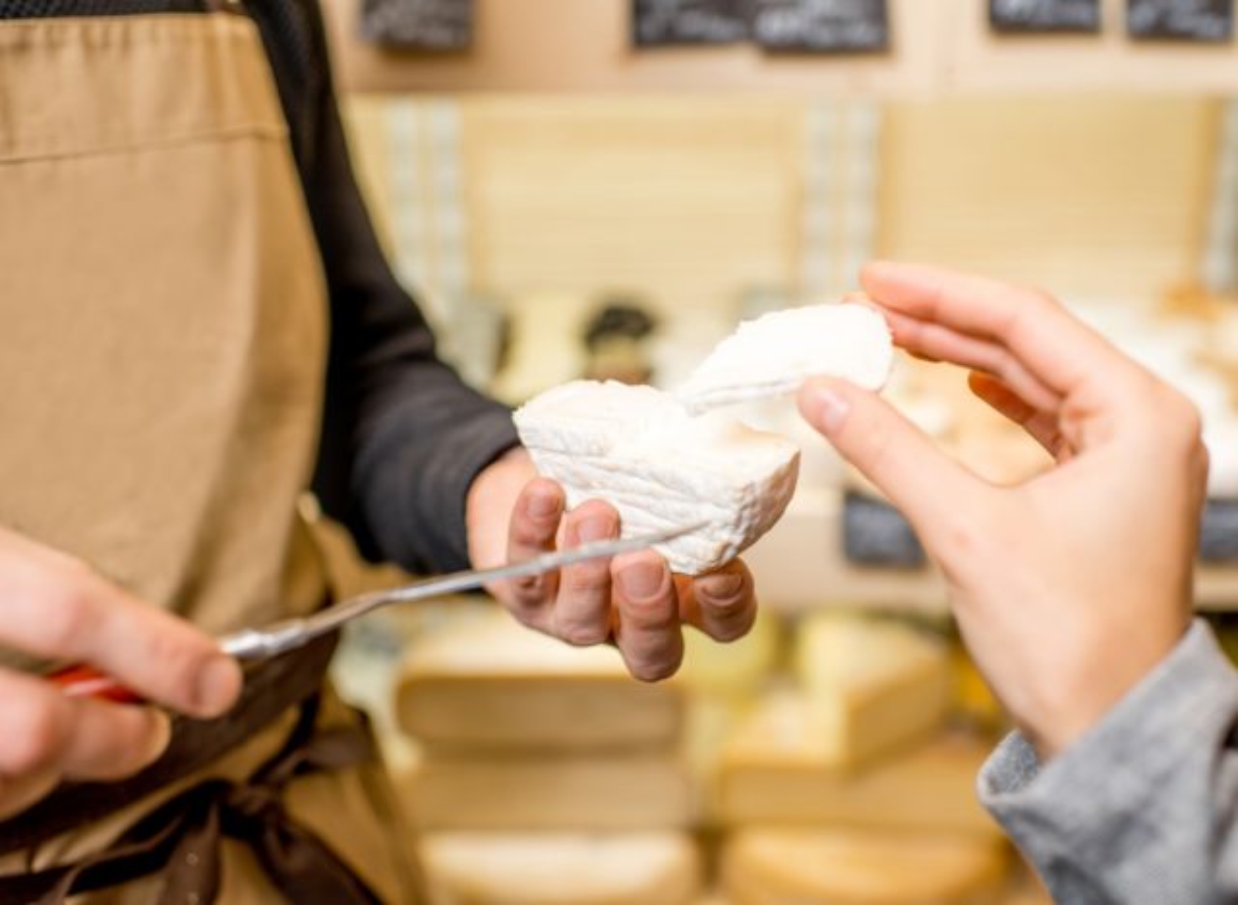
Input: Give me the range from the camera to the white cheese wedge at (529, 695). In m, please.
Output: 1.60 m.
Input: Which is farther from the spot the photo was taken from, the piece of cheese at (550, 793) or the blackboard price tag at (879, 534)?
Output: The piece of cheese.
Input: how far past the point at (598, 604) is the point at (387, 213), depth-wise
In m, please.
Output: 0.72 m.
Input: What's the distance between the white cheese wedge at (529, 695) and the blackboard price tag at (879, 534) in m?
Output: 0.37 m.
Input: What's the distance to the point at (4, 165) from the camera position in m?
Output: 0.97 m.
